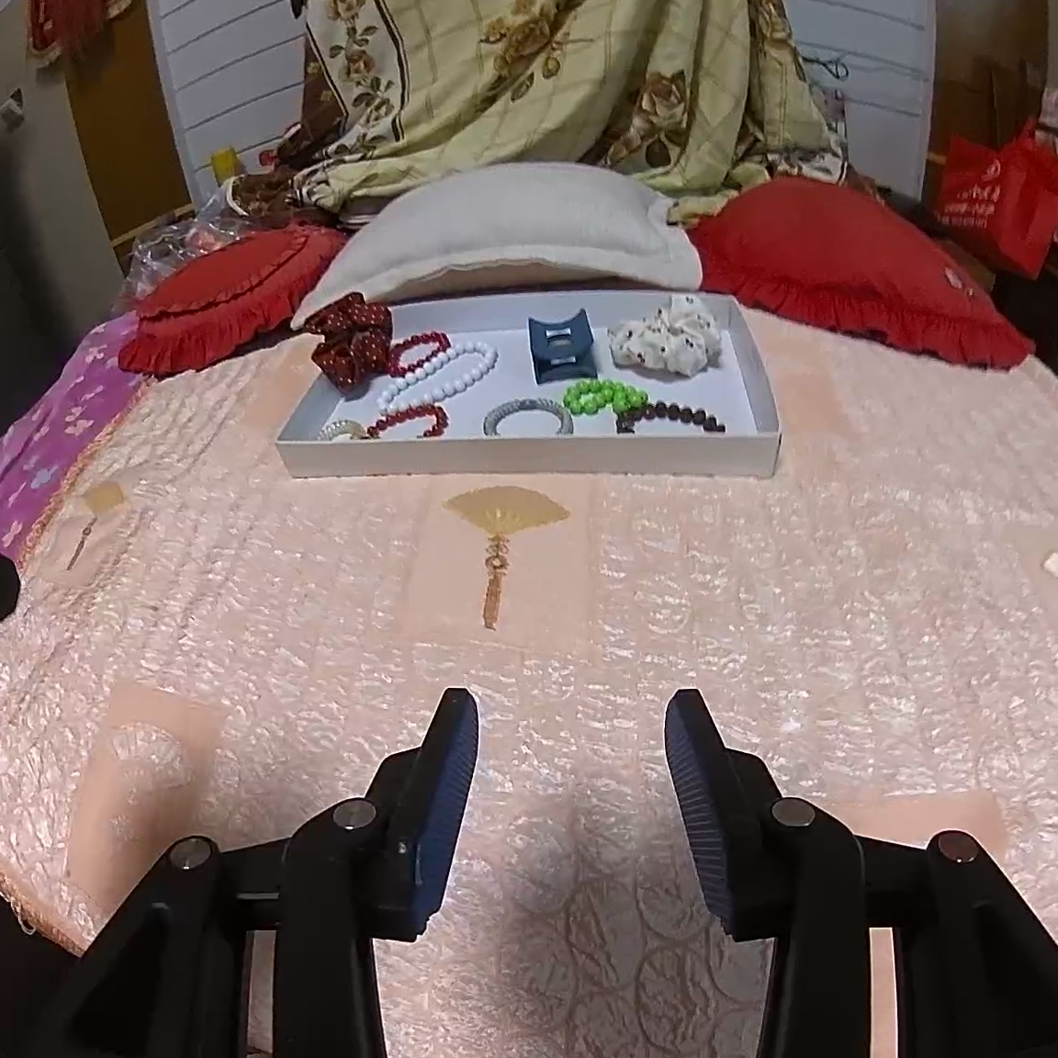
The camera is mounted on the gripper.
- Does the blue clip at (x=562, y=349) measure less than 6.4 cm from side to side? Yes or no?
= Yes.
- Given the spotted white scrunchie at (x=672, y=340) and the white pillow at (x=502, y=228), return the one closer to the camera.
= spotted white scrunchie
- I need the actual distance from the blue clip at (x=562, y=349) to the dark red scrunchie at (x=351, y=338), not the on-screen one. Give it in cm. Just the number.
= 18.5
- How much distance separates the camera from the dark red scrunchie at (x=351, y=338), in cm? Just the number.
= 43.2
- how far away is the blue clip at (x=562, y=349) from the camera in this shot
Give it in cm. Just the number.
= 40.3
